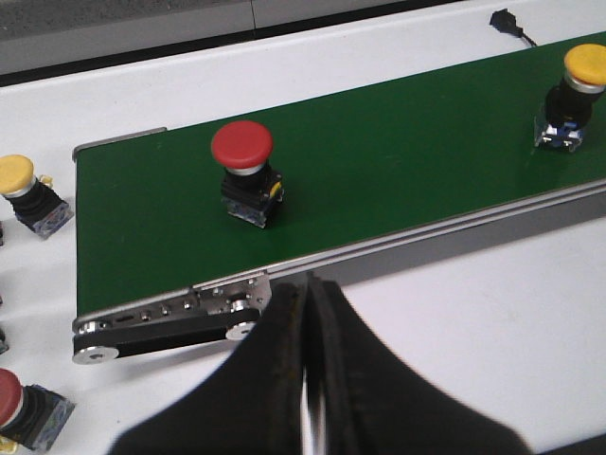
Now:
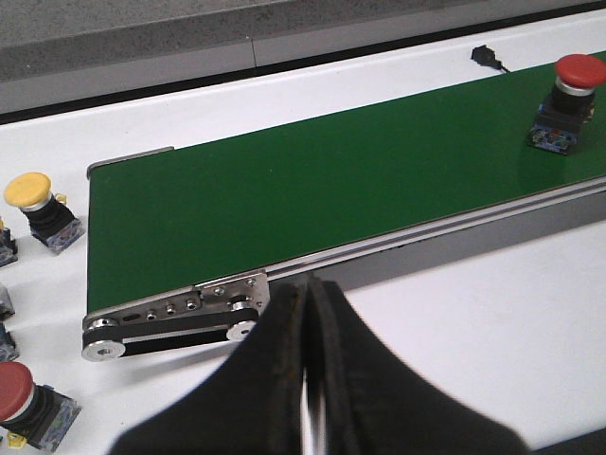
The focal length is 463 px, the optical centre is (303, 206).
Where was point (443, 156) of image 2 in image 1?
[459, 144]
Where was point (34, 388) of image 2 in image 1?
[24, 394]
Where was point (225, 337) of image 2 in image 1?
[225, 337]
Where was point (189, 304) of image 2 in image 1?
[186, 306]
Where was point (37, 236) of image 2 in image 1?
[23, 221]
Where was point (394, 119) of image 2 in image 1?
[406, 99]
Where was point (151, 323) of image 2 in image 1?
[146, 326]
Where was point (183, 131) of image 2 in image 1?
[177, 102]
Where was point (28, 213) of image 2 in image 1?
[12, 199]
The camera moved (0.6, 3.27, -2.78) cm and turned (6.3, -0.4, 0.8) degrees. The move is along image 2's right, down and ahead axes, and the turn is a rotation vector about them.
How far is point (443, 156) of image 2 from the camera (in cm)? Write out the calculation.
Match in image 1: (459, 144)
Lens distortion: small
Corrected for the turn = (459, 144) rotated by (-6.3, 0.4, -0.8) degrees = (461, 193)
Disparity in y = 193 - 156 = 37 px
Pixels from centre = 193 - 206 = -13 px
Depth = (focal length * move down - pixels from centre * move ahead) / disparity = (463 * 3.27 - (-13) * (-2.78)) / 37 = (1514.01 - 36.14) / 37 = 1477.87 / 37 = 39.9 cm
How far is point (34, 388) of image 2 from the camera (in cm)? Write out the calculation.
Match in image 1: (24, 394)
Lens distortion: small
Corrected for the turn = (24, 394) rotated by (-6.3, 0.4, -0.8) degrees = (17, 460)
Disparity in y = 460 - 388 = 72 px
Pixels from centre = 460 - 206 = 254 px
Depth = (focal length * move down - pixels from centre * move ahead) / disparity = (463 * 3.27 - 254 * (-2.78)) / 72 = (1514.01 - (-706.12)) / 72 = 2220.13 / 72 = 30.8 cm
